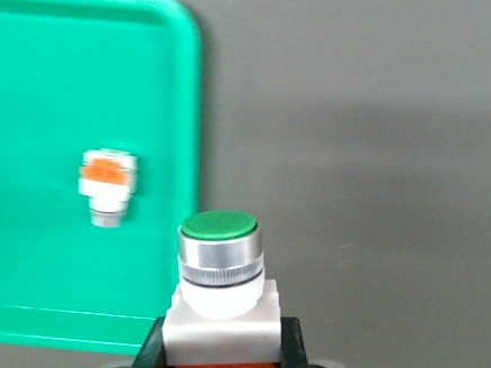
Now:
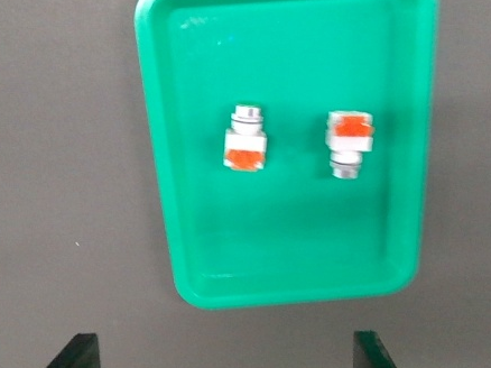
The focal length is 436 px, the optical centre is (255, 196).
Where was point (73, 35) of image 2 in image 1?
out of view
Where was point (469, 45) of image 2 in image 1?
[258, 96]
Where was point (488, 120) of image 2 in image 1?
[284, 185]
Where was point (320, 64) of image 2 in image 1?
[83, 93]
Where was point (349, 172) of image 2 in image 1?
[109, 220]
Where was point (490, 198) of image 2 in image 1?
[289, 270]
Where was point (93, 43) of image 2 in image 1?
out of view
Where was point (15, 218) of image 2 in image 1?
out of view
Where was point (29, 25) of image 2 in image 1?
out of view
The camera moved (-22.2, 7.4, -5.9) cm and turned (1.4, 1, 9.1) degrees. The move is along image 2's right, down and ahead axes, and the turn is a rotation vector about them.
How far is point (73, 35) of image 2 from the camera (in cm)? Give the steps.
In image 1: out of view, so can't triangulate
Estimated depth ≈ 39.9 cm
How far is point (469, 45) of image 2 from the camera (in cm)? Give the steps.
In image 1: (258, 96)
Lens distortion: small
With the camera's turn undone = (258, 96) rotated by (-1.4, -1, -9.1) degrees = (235, 108)
Parallax in x = 235 - 469 = -234 px
Pixels from centre = 235 - 255 = -20 px
Depth = (focal length × move right - pixels from centre × move ahead) / parallax = (436 × (-22.2) - (-20) × (-5.9)) / (-234) = (-9679.2 - 118) / (-234) = -9797.2 / (-234) = 41.9 cm
